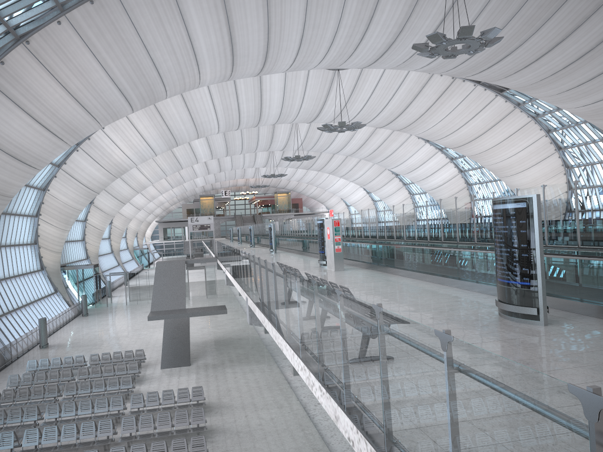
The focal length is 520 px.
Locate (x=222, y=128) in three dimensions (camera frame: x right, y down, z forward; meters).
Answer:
(-7.26, -9.05, 48.22)

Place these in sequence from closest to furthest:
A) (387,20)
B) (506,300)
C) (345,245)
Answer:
(506,300) < (345,245) < (387,20)

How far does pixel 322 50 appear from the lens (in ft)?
101

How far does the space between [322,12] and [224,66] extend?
645 cm

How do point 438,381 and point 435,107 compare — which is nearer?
point 438,381

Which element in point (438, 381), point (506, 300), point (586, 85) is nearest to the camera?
point (438, 381)

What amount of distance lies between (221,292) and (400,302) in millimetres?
47457

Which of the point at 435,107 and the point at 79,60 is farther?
the point at 435,107

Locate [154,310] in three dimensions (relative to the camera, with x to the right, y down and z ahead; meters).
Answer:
(-7.15, 4.11, 25.40)

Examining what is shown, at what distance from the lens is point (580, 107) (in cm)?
3714

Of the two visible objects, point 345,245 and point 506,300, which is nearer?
point 506,300

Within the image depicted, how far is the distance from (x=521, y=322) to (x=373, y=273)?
8818 mm

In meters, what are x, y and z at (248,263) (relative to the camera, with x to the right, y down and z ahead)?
(-1.25, 0.88, 12.29)

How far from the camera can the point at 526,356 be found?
5.89 metres

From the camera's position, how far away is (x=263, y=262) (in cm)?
943

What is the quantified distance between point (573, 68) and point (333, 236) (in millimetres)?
24119

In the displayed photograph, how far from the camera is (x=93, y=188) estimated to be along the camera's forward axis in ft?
148

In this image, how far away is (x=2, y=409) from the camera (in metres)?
18.1

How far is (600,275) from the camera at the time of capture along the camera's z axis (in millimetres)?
7795

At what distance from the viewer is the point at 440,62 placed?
33.9 m

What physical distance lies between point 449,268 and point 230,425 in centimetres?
974

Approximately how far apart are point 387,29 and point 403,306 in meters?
23.3

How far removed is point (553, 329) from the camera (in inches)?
283
